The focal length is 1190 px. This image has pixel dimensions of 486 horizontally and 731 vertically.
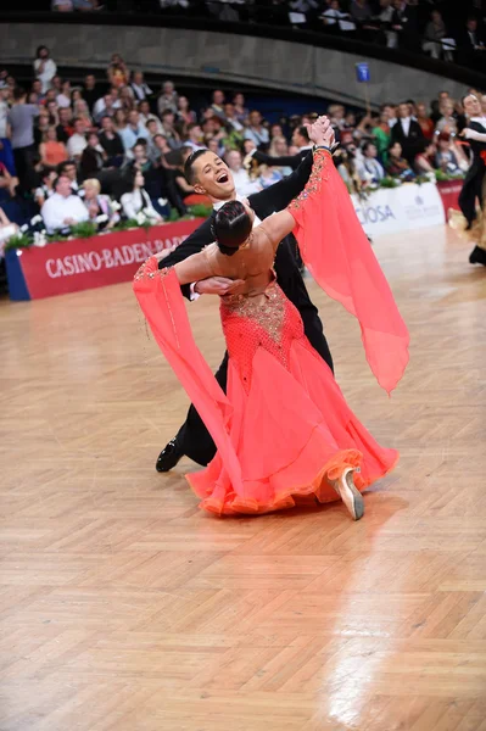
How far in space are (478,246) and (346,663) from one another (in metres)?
8.25

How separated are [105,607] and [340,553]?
32.1 inches

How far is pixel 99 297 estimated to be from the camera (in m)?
12.0

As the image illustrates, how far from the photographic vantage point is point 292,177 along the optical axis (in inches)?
190

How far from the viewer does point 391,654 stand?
312 cm

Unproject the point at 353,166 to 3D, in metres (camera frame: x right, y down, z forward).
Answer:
(1.44, -2.59, 15.48)

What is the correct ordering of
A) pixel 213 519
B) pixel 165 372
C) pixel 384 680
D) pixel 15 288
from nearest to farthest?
1. pixel 384 680
2. pixel 213 519
3. pixel 165 372
4. pixel 15 288

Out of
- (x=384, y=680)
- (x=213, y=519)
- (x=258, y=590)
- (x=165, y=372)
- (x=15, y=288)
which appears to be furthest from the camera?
(x=15, y=288)

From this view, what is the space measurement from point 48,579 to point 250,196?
69.2 inches

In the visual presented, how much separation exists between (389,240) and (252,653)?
475 inches

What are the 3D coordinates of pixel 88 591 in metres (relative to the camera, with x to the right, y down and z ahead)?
(-0.51, 0.75, 3.93)

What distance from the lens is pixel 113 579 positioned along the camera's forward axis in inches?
158

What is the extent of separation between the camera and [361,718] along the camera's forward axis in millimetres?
2779

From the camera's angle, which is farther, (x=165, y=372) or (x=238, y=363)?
(x=165, y=372)

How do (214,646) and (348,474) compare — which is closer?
(214,646)

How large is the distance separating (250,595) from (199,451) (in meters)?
1.48

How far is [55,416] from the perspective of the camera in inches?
262

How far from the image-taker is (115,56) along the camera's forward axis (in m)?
17.0

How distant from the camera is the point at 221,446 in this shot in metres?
4.62

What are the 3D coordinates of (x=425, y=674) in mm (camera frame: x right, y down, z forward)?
(457, 773, 2975)

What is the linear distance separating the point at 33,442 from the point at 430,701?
12.0 feet

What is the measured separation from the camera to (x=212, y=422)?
4645 millimetres

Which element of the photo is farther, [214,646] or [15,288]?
[15,288]
